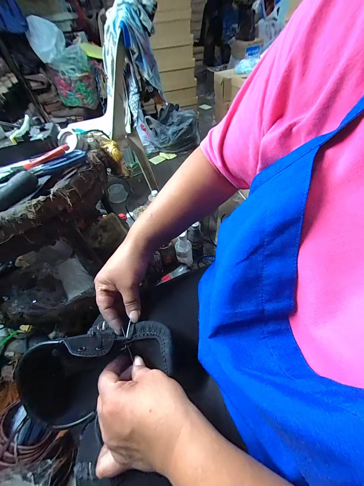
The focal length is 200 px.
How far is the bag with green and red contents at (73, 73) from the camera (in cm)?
131.0
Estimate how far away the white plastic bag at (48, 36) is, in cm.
116.0
